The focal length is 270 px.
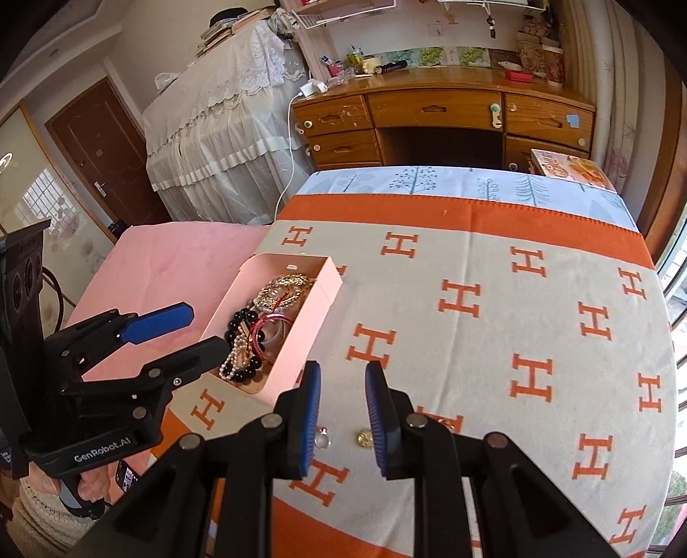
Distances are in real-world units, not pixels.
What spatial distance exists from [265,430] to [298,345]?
210 mm

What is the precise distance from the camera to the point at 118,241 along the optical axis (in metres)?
1.37

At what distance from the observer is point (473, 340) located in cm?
24.6

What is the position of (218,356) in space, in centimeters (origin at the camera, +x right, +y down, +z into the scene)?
(-7.3, 4.4, 14.0)

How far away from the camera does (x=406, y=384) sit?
241mm

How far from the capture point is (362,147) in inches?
41.07

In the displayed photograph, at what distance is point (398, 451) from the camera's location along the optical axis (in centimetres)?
6.6

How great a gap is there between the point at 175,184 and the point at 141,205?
132.0 centimetres

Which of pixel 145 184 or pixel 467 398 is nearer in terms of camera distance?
pixel 467 398

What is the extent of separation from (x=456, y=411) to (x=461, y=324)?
0.299 feet

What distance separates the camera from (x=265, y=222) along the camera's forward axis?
5.271 feet

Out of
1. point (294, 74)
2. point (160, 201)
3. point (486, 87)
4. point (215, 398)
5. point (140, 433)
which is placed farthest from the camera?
point (160, 201)

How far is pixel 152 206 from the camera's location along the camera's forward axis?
249.8 centimetres

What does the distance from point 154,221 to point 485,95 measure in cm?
328.3

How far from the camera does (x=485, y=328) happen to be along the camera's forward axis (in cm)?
25.0

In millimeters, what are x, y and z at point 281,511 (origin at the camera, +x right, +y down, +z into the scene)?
(-62, 226, 186)

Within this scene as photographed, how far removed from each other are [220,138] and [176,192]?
2.809 ft

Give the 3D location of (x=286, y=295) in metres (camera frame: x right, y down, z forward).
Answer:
(-0.071, 0.021, 0.334)

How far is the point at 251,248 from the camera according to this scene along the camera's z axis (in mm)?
693

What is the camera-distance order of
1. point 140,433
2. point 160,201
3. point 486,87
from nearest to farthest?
point 140,433
point 486,87
point 160,201

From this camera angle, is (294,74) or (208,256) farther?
(294,74)

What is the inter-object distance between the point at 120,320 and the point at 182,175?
69.50 inches

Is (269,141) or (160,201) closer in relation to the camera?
(269,141)
